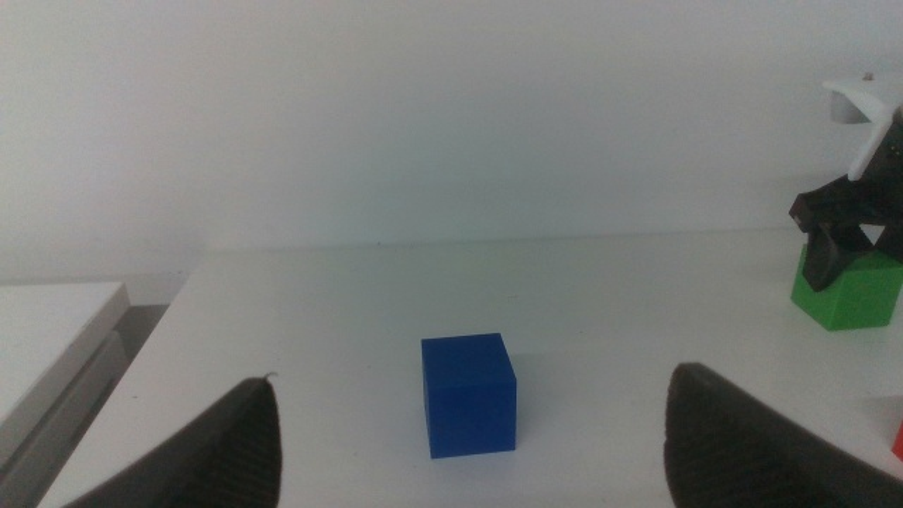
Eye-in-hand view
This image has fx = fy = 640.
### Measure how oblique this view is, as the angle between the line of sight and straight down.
64°.

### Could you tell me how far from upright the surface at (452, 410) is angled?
2°.

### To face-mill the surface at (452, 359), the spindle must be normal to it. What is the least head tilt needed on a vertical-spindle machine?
0°.

